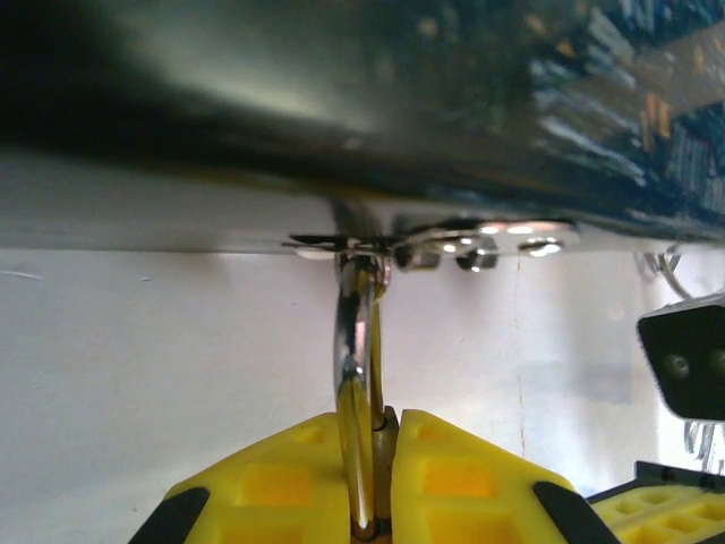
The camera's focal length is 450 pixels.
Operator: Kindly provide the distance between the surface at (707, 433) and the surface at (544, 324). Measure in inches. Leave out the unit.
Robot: 12.1
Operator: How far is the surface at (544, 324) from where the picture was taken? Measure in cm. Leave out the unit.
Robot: 20.6
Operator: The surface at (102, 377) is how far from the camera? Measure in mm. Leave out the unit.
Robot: 90
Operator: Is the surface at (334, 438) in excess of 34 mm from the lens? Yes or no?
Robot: yes
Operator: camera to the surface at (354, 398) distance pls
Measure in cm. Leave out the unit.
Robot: 6.0
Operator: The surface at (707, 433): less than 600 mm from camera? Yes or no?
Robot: yes
